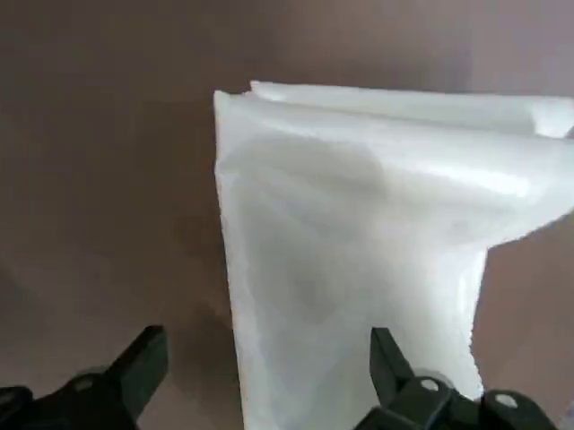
the point at (399, 394) vs the point at (389, 160) closest ... point at (399, 394)
